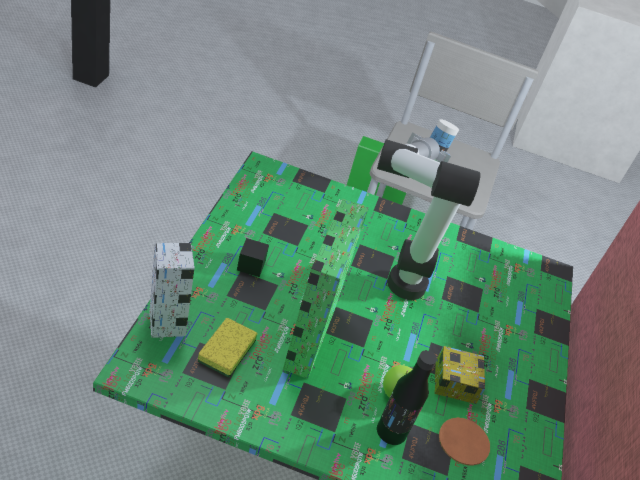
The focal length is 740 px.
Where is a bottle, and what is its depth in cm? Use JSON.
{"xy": [406, 401], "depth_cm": 130.4}
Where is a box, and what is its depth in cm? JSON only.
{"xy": [459, 375], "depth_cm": 148.0}
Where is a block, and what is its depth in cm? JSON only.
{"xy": [252, 257], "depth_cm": 160.1}
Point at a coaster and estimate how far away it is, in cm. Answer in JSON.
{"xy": [464, 441], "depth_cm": 142.8}
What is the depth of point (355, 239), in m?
1.351
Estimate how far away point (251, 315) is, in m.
1.552
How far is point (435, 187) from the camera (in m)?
1.395
